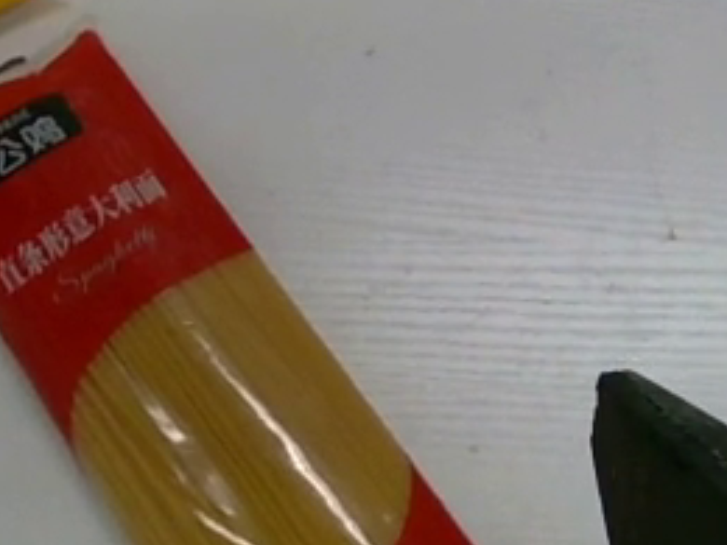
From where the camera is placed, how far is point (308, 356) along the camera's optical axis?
347mm

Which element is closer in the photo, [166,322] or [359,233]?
[166,322]

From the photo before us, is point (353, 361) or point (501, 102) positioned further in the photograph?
point (501, 102)

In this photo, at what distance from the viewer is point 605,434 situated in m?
0.145

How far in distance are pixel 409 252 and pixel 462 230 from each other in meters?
0.020

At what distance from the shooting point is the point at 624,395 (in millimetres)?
137

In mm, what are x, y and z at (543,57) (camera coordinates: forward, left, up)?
(398, -64, 77)

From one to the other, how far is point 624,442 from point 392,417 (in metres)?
0.226

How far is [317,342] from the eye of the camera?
35.3 centimetres

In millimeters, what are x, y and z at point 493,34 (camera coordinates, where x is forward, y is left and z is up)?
(401, -47, 86)

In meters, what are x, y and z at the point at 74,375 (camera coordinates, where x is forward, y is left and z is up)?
(0.339, 0.090, -0.032)

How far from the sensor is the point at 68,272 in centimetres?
34.7

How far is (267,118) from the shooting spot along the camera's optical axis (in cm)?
39.3

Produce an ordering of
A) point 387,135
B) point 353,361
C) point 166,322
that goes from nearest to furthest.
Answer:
point 166,322 → point 353,361 → point 387,135

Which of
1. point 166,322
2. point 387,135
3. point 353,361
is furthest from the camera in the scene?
point 387,135

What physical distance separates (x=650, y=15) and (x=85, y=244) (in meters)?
0.216

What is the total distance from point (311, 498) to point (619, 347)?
0.374ft

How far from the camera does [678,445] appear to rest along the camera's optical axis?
0.116 m

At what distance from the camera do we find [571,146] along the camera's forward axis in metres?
0.386

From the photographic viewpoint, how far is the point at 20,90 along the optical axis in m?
0.371

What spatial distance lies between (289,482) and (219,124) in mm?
136

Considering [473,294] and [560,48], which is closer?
[473,294]

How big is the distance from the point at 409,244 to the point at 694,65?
0.121 metres
